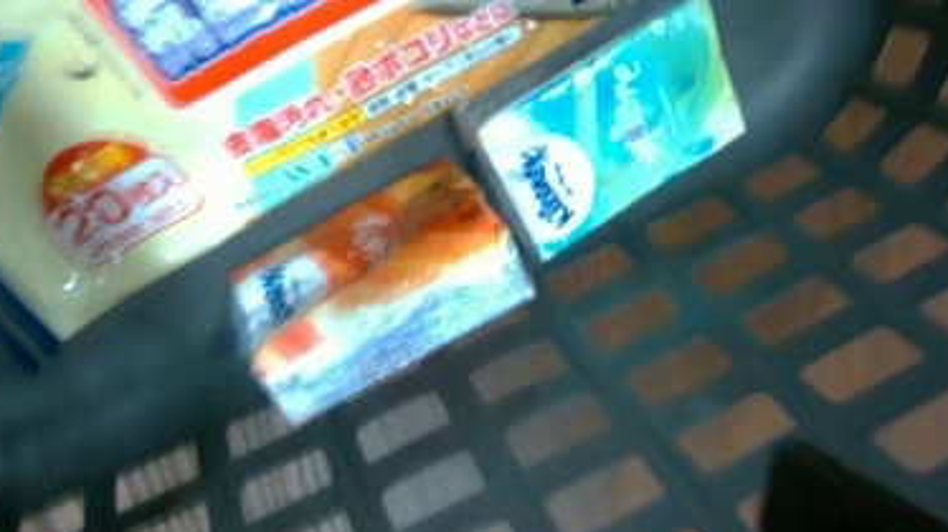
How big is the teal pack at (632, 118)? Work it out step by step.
True span ~ 7.1 cm
Endpoints: (508, 194), (722, 64)
Span in pixels = sqrt((722 - 508)**2 + (194 - 64)**2) = 250 px
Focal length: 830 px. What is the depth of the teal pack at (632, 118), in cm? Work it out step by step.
Depth = focal length * true span / span in pixels = 830 * 7.1 / 250 = 23.6 cm
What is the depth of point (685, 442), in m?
0.20
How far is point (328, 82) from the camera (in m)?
0.20
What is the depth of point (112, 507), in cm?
23.6
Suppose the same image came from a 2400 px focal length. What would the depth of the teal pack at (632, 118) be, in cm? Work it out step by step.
Depth = focal length * true span / span in pixels = 2400 * 7.1 / 250 = 68.2 cm
